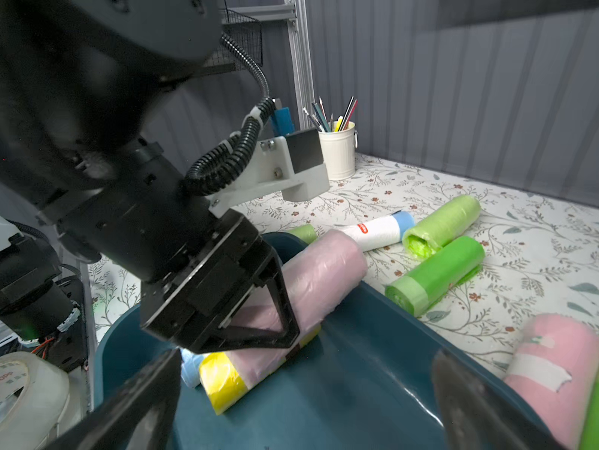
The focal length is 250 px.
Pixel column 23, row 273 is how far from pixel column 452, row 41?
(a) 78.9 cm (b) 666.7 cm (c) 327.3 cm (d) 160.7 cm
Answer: a
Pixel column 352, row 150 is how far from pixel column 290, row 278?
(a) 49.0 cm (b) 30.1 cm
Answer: a
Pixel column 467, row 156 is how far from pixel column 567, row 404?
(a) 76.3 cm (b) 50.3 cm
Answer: b
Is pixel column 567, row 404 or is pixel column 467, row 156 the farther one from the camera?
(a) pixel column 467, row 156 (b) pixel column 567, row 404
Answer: a
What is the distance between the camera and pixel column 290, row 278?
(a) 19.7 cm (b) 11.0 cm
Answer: a
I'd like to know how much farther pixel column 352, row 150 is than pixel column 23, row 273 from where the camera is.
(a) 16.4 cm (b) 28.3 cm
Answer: b
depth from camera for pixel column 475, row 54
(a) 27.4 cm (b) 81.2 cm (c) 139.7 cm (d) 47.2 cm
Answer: d
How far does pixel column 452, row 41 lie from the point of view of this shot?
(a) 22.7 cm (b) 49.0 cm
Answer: b
